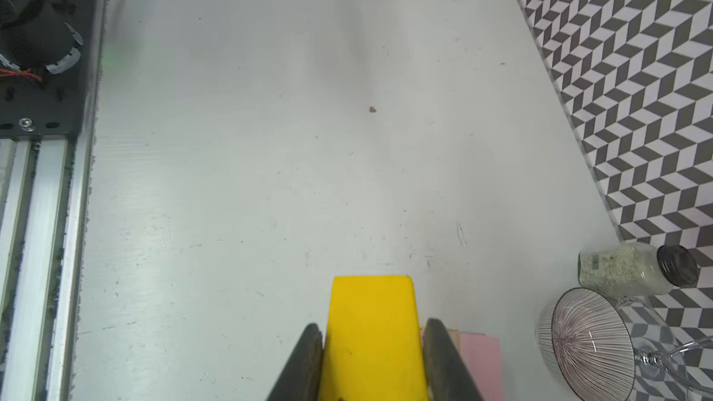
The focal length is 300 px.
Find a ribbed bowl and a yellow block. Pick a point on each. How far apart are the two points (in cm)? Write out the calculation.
Ribbed bowl: at (583, 336), depth ≈ 36.8 cm
Yellow block: at (373, 392), depth ≈ 8.0 cm
Difference across the image ≈ 29.4 cm
Depth difference = 36.8 - 8.0 = 28.8 cm
Total distance = sqrt(difference across the image^2 + depth difference^2) = sqrt(29.4^2 + 28.8^2) = 41.2 cm
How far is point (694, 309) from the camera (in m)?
0.419
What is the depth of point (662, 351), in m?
0.384
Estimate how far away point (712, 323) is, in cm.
40.2
